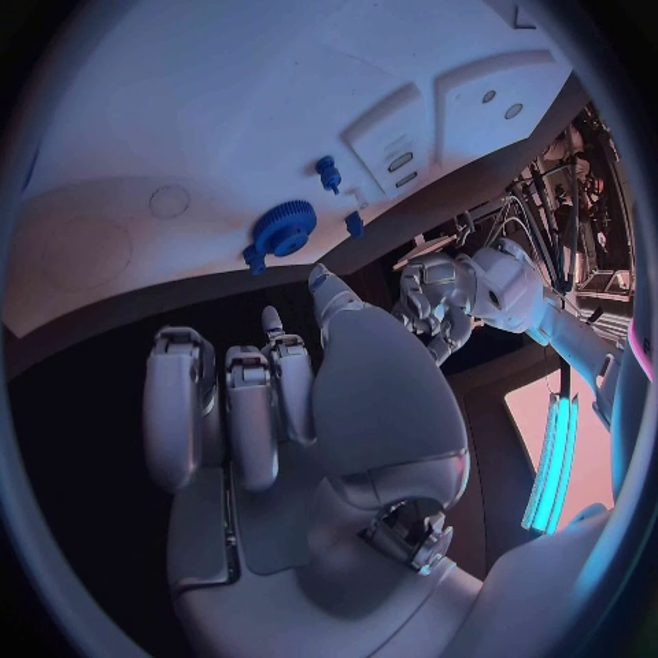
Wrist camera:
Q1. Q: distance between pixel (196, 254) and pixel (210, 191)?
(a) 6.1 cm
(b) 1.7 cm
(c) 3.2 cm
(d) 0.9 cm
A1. (a)

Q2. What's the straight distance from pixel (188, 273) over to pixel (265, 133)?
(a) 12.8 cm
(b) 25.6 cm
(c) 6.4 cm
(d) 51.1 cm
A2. (a)

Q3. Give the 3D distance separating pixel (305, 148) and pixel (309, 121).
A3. 1.7 cm.

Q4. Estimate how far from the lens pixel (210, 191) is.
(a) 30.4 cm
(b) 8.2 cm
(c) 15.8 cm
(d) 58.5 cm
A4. (b)

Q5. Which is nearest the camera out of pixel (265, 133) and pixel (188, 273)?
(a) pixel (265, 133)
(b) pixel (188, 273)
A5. (a)

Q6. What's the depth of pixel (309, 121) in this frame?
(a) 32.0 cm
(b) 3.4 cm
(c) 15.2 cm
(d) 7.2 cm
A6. (d)

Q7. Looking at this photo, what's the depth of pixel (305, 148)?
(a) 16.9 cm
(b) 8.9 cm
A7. (b)

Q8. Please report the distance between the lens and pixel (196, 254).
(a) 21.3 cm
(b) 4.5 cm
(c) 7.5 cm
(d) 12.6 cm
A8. (d)

